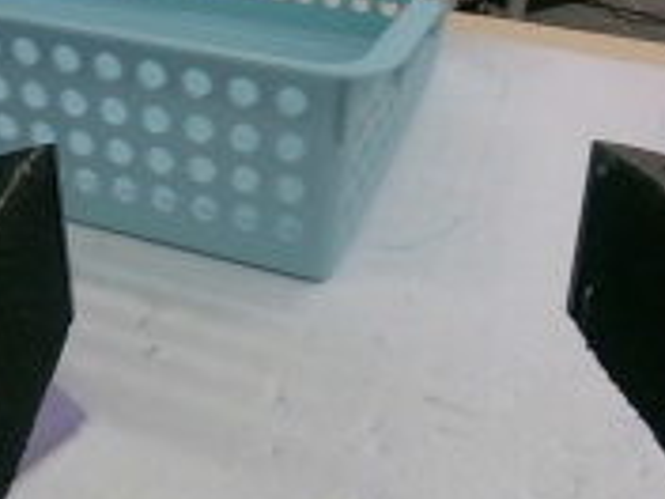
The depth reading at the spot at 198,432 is 22.4 centimeters.
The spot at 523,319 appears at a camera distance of 27.0 centimeters.
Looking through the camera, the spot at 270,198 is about 25.9 centimeters away.
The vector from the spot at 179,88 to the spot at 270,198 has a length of 4.4 centimeters.
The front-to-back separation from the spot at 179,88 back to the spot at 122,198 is 3.7 centimeters.
